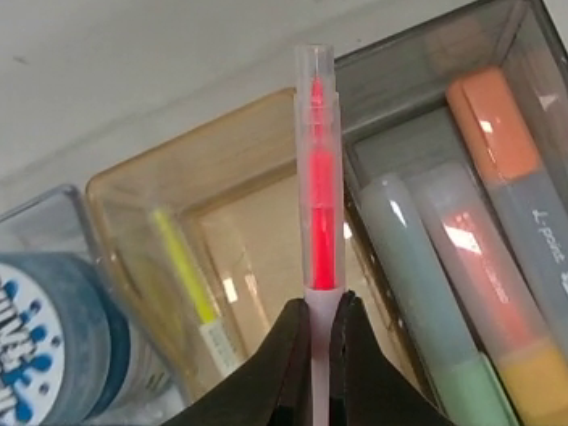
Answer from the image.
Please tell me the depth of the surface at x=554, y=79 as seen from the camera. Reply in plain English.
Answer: From where the picture was taken, the surface at x=554, y=79 is about 0.195 metres away.
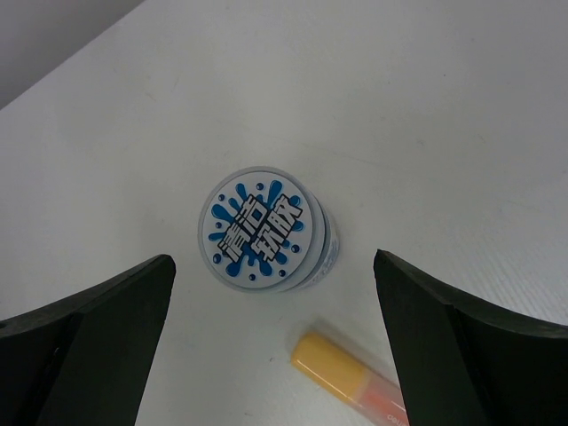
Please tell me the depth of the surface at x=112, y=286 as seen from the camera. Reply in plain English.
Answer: From where the picture was taken, the surface at x=112, y=286 is about 0.105 metres away.
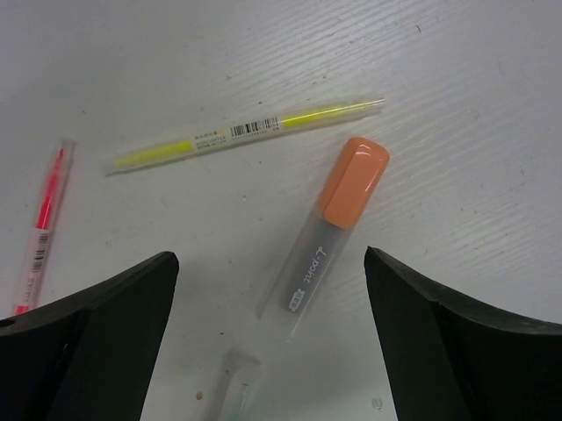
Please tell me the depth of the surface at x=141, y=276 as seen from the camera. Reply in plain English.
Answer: From where the picture was taken, the surface at x=141, y=276 is about 0.112 metres away.
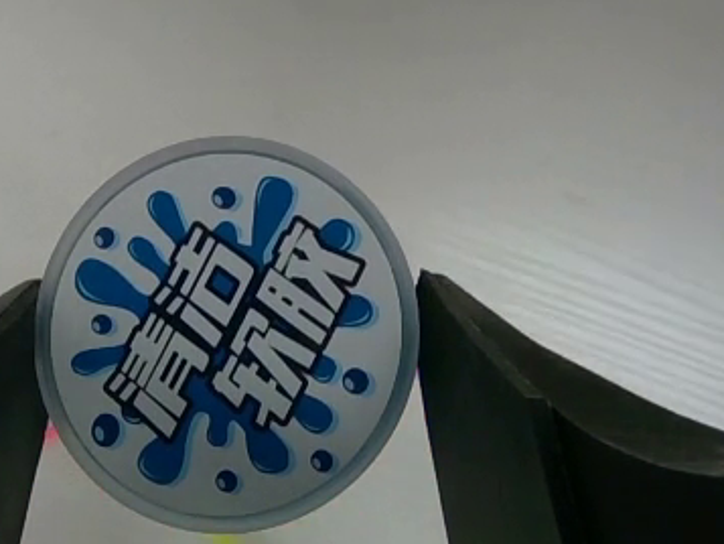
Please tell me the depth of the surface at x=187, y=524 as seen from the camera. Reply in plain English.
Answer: From where the picture was taken, the surface at x=187, y=524 is about 0.124 metres away.
